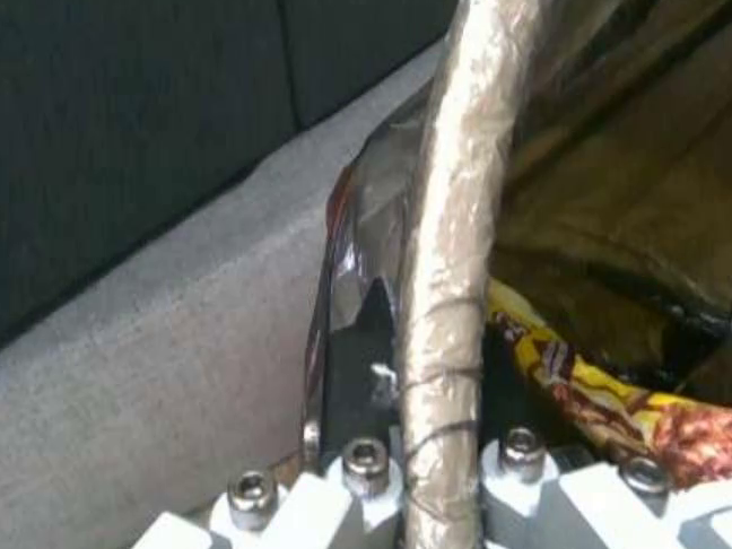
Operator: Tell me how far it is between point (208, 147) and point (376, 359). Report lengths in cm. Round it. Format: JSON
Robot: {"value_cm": 20}
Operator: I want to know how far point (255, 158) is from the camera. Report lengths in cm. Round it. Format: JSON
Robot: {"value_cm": 31}
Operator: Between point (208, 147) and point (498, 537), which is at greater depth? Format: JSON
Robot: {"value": "point (208, 147)"}
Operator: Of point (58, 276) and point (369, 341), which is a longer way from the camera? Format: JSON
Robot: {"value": "point (58, 276)"}
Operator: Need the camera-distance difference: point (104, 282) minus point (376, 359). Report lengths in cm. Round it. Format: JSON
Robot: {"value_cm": 16}
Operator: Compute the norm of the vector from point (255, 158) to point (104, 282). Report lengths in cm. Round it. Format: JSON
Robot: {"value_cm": 10}
